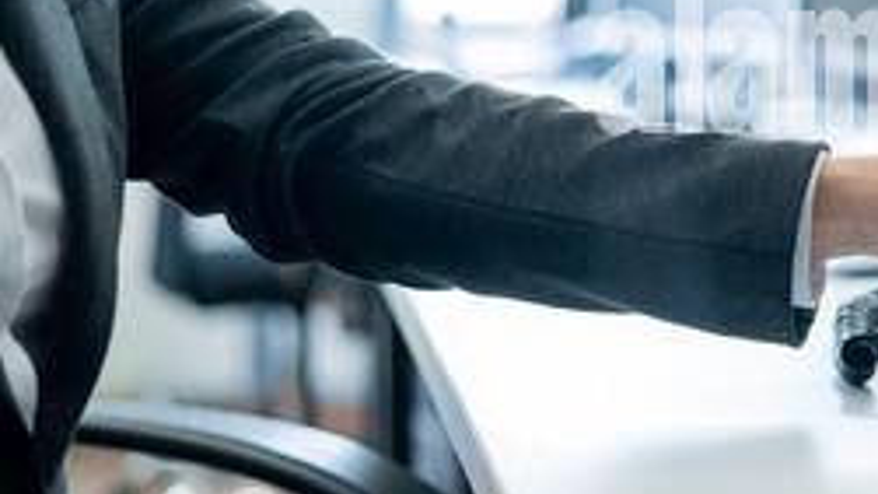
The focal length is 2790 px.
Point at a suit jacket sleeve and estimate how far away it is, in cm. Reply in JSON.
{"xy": [435, 155], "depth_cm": 130.9}
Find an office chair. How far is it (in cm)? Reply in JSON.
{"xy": [327, 485], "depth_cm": 132.6}
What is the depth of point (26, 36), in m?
1.253
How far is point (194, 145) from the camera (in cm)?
140.0
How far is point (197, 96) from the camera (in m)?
1.399
